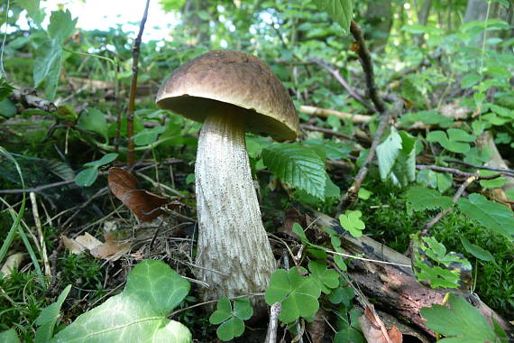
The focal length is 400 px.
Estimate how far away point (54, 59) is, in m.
0.273
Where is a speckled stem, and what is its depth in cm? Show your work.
Position in the image: (229, 213)
Edges: (218, 115), (238, 294)
Size in pixels = sqrt((238 - 218)^2 + (294 - 115)^2) = 180 px
Actual size: about 10.9 cm
Depth = focal length * actual size / size in pixels = 400 * 10.9 / 180 = 24.2 cm
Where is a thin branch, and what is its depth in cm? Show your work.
Position in the image: (371, 155)
Edges: (340, 212), (399, 98)
Size in pixels = sqrt((399 - 340)^2 + (212 - 98)^2) = 128 px
Actual size: about 10.0 cm
Depth = focal length * actual size / size in pixels = 400 * 10.0 / 128 = 31.2 cm
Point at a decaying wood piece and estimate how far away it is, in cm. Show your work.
Position in the image: (390, 276)
Edges: (297, 217), (513, 336)
Size in pixels = sqrt((513 - 297)^2 + (336 - 217)^2) = 247 px
Actual size: about 15.2 cm
Depth = focal length * actual size / size in pixels = 400 * 15.2 / 247 = 24.6 cm
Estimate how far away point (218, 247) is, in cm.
24.5
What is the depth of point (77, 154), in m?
0.357
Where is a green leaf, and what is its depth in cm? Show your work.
Position in the image: (297, 167)
Edges: (266, 147), (325, 185)
Size in pixels = sqrt((325 - 266)^2 + (185 - 147)^2) = 70 px
Actual size: about 4.9 cm
Depth = focal length * actual size / size in pixels = 400 * 4.9 / 70 = 28.0 cm
